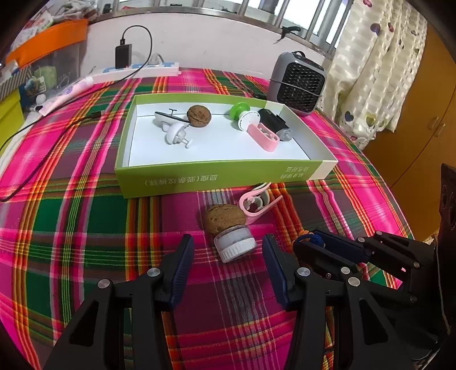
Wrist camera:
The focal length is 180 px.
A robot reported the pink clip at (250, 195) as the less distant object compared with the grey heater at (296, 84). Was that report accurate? Yes
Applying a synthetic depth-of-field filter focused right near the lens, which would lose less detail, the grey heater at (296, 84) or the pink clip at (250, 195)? The pink clip
